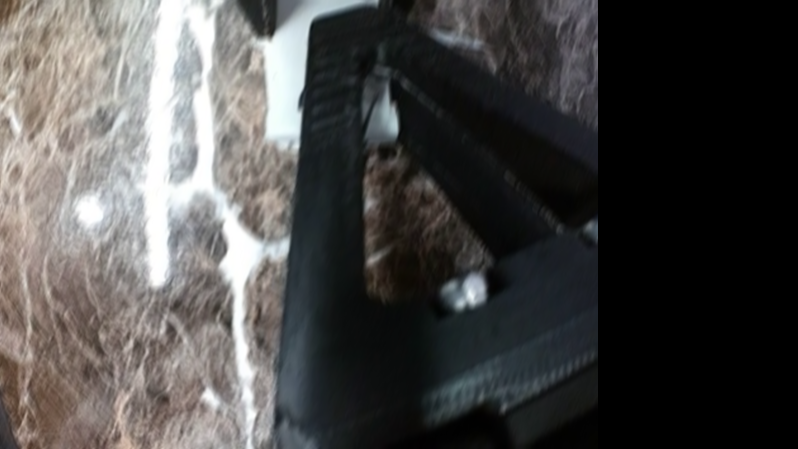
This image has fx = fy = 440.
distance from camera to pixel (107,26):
12.1 centimetres
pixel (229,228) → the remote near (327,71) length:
7.1 centimetres
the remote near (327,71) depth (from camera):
7.4 centimetres
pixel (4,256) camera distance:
14.0 centimetres
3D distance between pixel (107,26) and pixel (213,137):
5.2 centimetres
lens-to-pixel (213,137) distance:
12.8 centimetres
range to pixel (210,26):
12.0 centimetres
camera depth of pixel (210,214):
13.4 centimetres
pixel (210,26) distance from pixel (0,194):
9.6 centimetres
